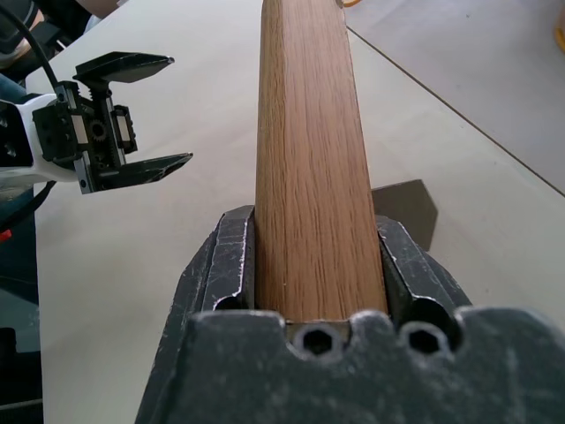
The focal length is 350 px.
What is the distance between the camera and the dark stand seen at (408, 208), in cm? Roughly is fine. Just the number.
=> 22
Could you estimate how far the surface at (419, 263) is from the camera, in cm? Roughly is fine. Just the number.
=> 7
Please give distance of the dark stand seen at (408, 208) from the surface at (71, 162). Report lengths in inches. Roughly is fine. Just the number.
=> 9
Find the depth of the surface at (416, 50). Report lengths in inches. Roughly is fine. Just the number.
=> 11
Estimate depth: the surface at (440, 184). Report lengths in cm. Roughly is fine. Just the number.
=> 23
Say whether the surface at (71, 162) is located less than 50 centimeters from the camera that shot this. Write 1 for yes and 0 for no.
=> 1
